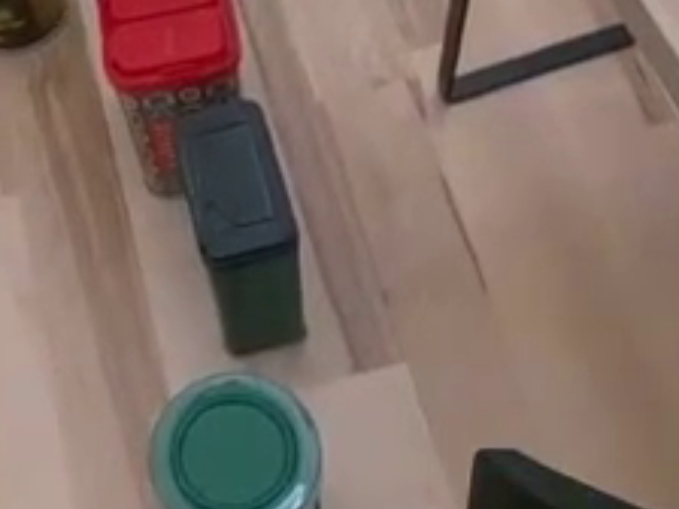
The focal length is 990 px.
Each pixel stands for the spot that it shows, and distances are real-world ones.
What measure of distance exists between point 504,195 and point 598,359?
7.5cm

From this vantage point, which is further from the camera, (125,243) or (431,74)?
(431,74)

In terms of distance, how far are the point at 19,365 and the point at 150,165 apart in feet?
0.313

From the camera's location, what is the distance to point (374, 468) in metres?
0.362

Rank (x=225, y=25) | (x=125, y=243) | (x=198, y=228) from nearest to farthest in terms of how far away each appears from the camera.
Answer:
(x=198, y=228)
(x=225, y=25)
(x=125, y=243)

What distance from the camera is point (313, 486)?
0.253m

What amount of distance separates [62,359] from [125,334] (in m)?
0.027

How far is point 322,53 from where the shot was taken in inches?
17.49

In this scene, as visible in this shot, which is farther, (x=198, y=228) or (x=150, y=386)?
(x=150, y=386)

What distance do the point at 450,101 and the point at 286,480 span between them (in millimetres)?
225

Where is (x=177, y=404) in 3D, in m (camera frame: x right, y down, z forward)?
(-0.044, 0.040, 0.261)

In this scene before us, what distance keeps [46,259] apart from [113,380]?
0.063m

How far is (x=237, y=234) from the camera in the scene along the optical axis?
311 mm

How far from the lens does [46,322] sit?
1.268 feet

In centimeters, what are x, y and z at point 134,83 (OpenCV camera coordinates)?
(-7.2, -6.0, 34.2)

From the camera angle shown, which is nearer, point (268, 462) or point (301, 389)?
point (268, 462)

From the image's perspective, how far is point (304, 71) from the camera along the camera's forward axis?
0.440m

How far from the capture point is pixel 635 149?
42.1 centimetres

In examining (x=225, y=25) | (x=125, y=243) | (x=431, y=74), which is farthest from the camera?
(x=431, y=74)

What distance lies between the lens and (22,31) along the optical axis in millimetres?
441

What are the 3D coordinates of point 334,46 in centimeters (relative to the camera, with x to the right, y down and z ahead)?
(-0.4, -9.0, 44.6)

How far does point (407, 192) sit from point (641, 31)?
15.4 cm

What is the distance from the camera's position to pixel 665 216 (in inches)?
16.06
